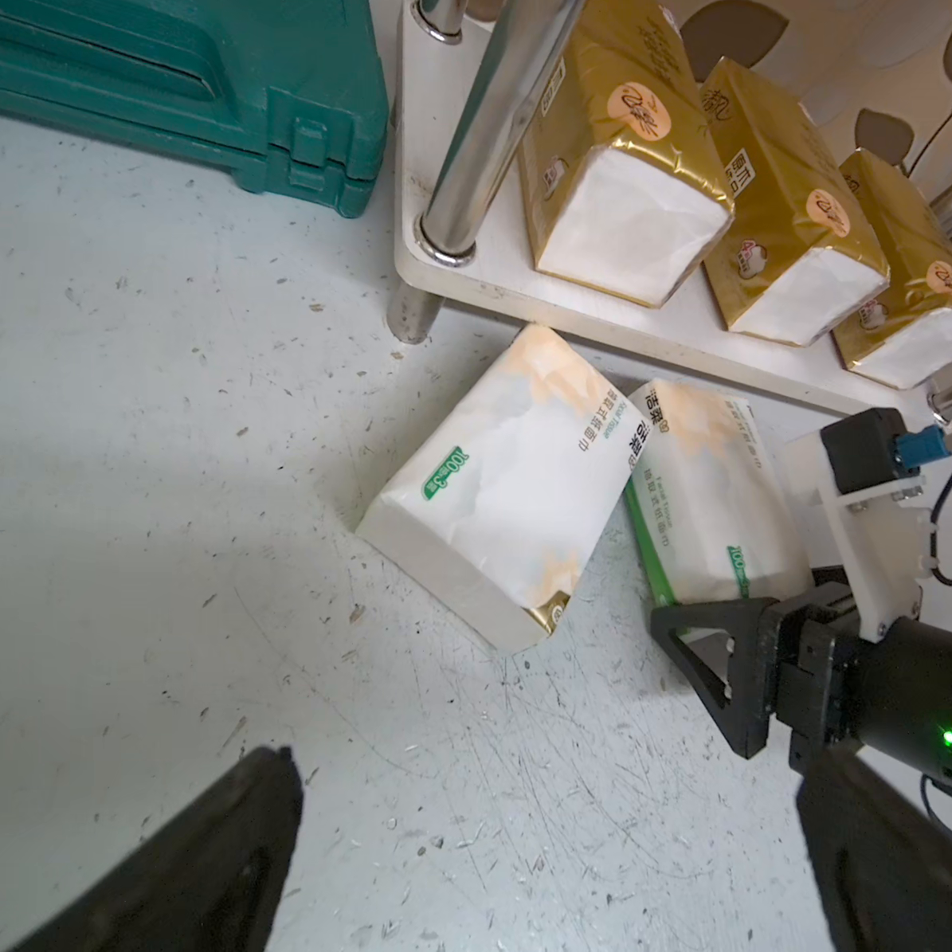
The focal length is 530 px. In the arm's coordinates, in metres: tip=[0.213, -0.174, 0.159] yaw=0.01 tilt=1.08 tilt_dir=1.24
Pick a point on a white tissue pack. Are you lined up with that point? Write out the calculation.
White tissue pack: pixel (710, 483)
Going straight down, the gripper lands at: (351, 786)
Error right in the image ≈ 0.154 m
Error up in the image ≈ 0.136 m
Image right, in the arm's axes = (cos(yaw), sin(yaw)) = (cos(0.01), sin(0.01)) = (1.000, 0.010)
Image up, in the arm's axes = (-sin(yaw), cos(yaw)) = (-0.010, 1.000)
Move = error right * image right + error up * image up = 0.154 * (1.000, 0.010) + 0.136 * (-0.010, 1.000) = (0.153, 0.138) m
Goal = tip + move = (0.213, -0.174) + (0.153, 0.138) = (0.366, -0.036) m
Distance to move = sqrt(0.153^2 + 0.138^2) = 0.206 m
Lined up (within 0.02 m)? 0.206 >= 0.02, so no
